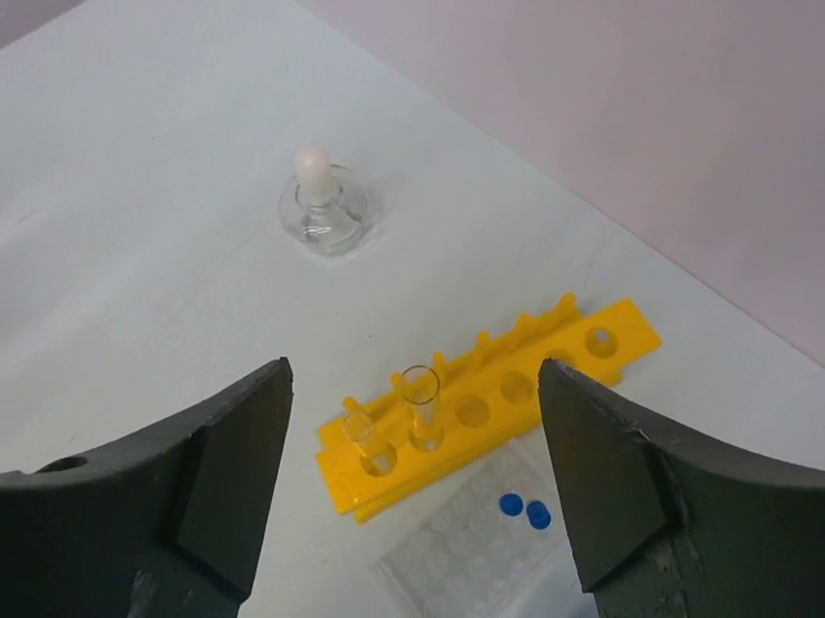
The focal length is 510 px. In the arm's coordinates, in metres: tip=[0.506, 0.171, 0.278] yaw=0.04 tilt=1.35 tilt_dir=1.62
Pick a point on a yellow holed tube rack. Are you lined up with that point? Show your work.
Yellow holed tube rack: at (487, 386)
Spot straight below the gripper: (423, 487)
Error right in the image ~ 0.043 m
Error up in the image ~ 0.053 m
Image right, in the arm's axes = (cos(yaw), sin(yaw)) = (cos(0.04), sin(0.04)) = (0.999, 0.040)
Image up, in the arm's axes = (-sin(yaw), cos(yaw)) = (-0.040, 0.999)
Move = error right * image right + error up * image up = 0.043 * (0.999, 0.040) + 0.053 * (-0.040, 0.999) = (0.041, 0.055) m
Goal = tip + move = (0.506, 0.171) + (0.041, 0.055) = (0.547, 0.226) m
Length of the move = sqrt(0.041**2 + 0.055**2) = 0.069 m
Lined up (within 0.02 m)? 0.069 >= 0.02, so no
